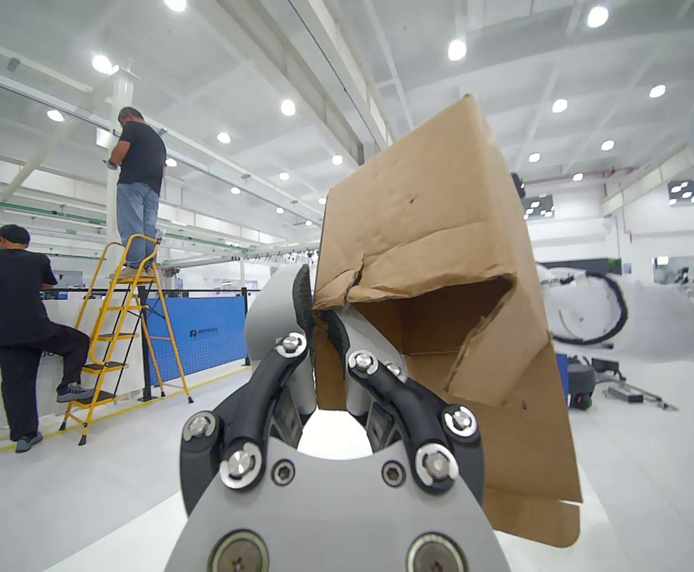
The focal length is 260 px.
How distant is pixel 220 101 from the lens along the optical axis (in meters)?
3.565

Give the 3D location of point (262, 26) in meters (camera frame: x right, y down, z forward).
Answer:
(-0.802, -2.823, 2.567)

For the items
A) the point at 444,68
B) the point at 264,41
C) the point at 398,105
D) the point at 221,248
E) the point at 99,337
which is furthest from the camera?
the point at 221,248

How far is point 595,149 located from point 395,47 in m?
4.177

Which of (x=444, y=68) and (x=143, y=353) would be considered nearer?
(x=143, y=353)

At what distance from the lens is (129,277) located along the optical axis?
2.210m

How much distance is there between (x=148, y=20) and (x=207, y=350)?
3685 mm

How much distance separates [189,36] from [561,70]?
176.57 inches

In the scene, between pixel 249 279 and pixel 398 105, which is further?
pixel 249 279

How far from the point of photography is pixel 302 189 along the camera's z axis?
5826 millimetres

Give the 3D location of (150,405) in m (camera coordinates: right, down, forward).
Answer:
(-1.784, 1.071, 2.389)

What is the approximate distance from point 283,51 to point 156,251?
2.674m

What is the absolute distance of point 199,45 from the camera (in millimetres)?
2732

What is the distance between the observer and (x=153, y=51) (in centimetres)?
277.2

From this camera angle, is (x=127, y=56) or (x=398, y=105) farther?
(x=398, y=105)

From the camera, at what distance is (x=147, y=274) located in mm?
2296

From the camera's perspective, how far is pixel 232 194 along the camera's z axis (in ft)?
19.074

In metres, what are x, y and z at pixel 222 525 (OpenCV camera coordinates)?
(-0.022, 0.045, 0.047)

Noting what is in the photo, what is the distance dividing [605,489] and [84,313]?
3.764m

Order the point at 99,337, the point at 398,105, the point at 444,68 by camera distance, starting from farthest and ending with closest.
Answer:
the point at 398,105 > the point at 444,68 > the point at 99,337

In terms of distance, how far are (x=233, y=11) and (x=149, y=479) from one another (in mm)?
3877

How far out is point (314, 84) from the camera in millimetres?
3360

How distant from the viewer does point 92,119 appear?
293.9 cm
